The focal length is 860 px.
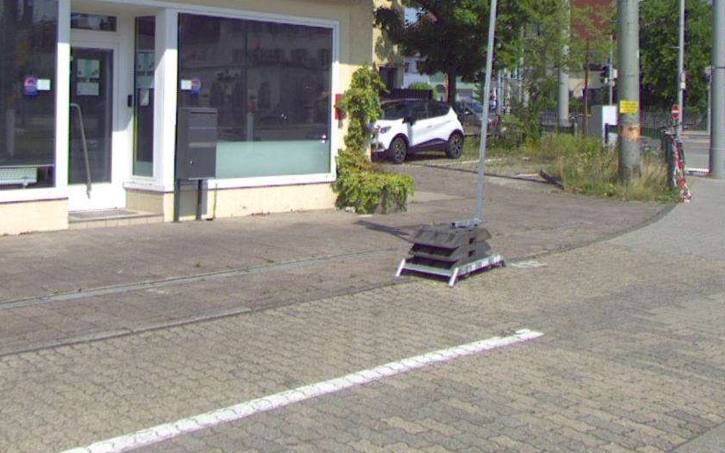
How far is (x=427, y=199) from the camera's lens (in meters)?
14.0

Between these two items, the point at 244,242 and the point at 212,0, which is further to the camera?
the point at 212,0

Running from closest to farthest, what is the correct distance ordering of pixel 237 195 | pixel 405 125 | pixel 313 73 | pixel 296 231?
pixel 296 231
pixel 237 195
pixel 313 73
pixel 405 125

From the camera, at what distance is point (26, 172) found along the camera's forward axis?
907cm

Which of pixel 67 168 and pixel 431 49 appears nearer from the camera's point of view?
pixel 67 168

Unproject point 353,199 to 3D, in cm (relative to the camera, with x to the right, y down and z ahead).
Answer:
(-14, -37, 1207)

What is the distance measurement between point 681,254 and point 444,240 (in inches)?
120

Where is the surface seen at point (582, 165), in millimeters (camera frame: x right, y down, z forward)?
(4276, -1192, 17676)

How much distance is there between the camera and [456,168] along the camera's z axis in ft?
65.0

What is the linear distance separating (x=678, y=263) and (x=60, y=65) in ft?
21.8

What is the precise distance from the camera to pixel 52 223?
920cm

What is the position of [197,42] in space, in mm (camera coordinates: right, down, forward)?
(-2042, -2177, 10344)

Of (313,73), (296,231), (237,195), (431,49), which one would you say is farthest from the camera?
(431,49)

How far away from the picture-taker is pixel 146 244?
28.2 feet

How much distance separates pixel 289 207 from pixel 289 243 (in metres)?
2.76

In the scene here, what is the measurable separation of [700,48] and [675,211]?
172ft

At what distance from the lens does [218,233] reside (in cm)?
951

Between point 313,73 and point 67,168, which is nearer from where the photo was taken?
point 67,168

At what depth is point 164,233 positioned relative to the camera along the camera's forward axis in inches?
368

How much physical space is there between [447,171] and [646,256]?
33.3 feet

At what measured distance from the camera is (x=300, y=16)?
1157cm

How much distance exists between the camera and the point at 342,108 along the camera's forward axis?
1230cm

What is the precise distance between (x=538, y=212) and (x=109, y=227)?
6.30 metres
